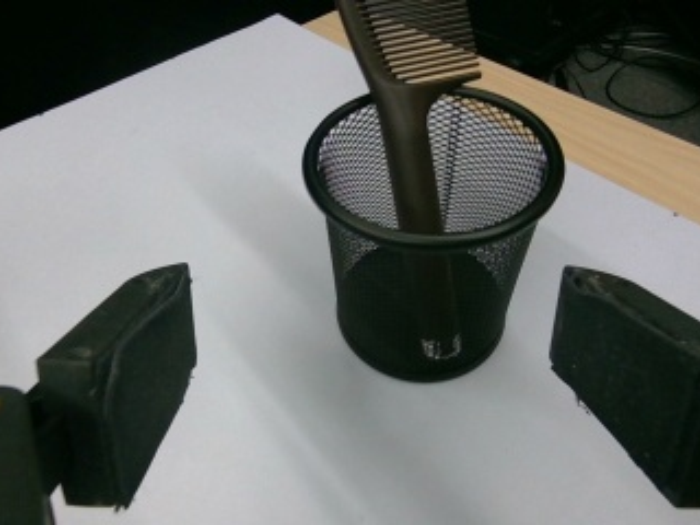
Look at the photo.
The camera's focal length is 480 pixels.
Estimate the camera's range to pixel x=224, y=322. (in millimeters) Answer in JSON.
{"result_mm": 247}

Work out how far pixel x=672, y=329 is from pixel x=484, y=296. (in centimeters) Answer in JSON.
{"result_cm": 10.9}

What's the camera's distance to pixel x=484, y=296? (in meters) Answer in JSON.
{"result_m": 0.181}

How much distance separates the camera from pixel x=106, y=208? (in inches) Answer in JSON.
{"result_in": 12.3}

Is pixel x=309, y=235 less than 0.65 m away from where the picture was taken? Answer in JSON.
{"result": true}

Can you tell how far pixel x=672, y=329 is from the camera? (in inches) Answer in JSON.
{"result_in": 2.8}

